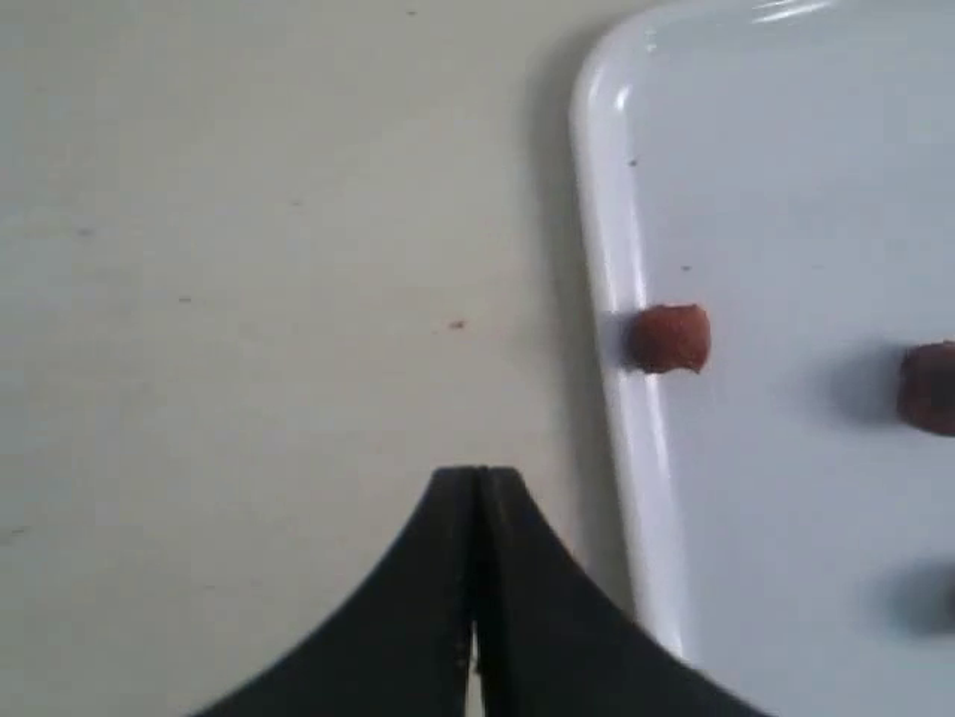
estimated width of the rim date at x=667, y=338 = 2.9 cm
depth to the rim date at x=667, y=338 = 22.9 cm
